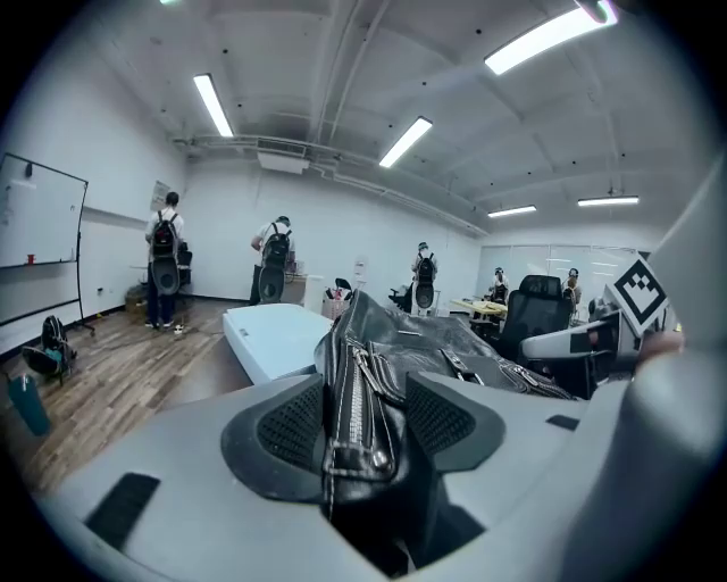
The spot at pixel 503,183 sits 10.7 ft from the camera.
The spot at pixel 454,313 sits 15.9 ft from the camera.
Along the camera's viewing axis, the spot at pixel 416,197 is 13.3 ft out.
